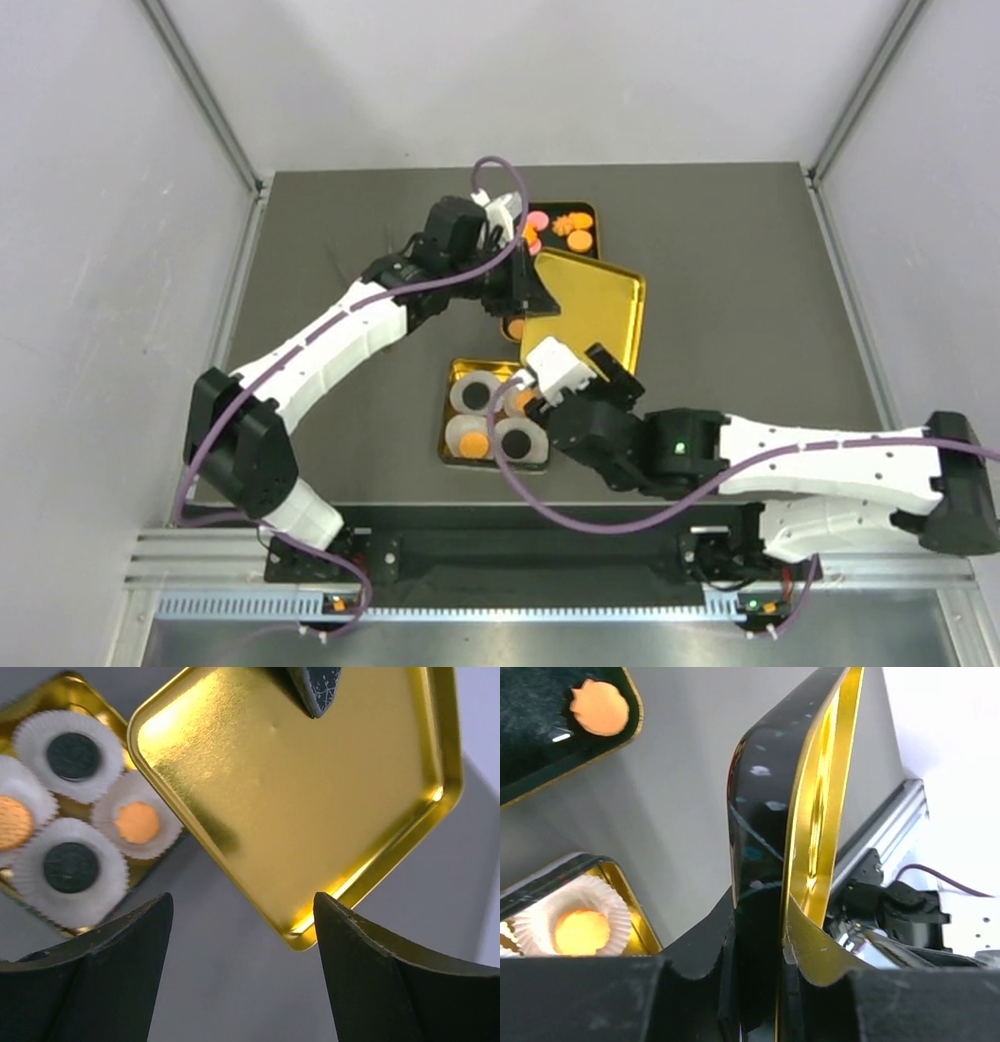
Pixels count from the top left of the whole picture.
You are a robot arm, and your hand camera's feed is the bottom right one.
Along the viewing direction, how far away is point (995, 836)? Don't use digits.
=> Six hundred seventy-six millimetres
Checking: how far is point (516, 774) from my camera right now? Don't use digits.
=> Two hundred sixty-two millimetres
Compute the depth of the dark tray at (628, 728) in camera coordinates. Don't use digits.
=> Two hundred ninety-nine millimetres
Need depth of point (866, 871) from the camera. Don't use digits.
=> Five hundred seventy-eight millimetres
Verify: point (666, 849) has smaller depth from the camera than point (591, 821). Write 1 for yes and 0 for no.
=> 0
Measured from the camera, is point (958, 709) farther than point (623, 928)? Write 1 for yes and 0 for no.
=> 1
how far between point (666, 849) and the dark tray at (628, 728)
Don't use digits.
=> One hundred fifteen millimetres
